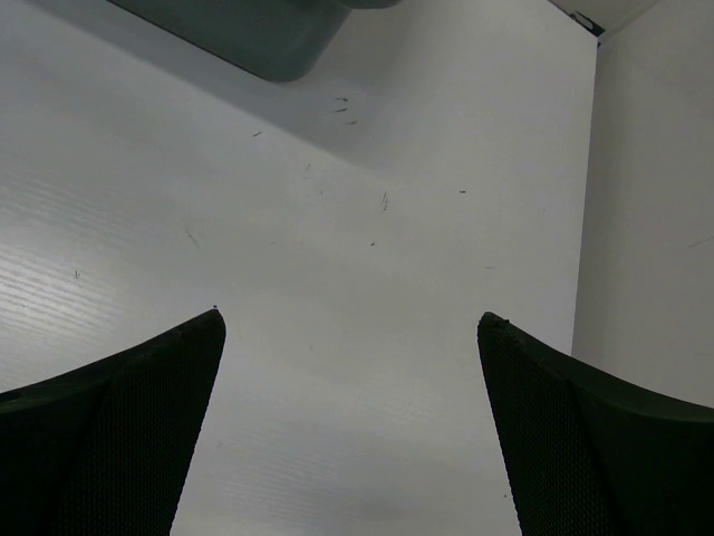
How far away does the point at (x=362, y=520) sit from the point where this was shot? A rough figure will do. roughly 31 centimetres
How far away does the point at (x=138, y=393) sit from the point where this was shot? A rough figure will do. roughly 9 centimetres
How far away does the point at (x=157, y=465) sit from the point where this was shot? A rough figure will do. roughly 10 centimetres
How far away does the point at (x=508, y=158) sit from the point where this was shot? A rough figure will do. roughly 45 centimetres
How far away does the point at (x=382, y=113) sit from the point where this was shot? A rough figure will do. roughly 39 centimetres
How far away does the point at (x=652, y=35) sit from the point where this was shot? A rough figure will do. roughly 51 centimetres
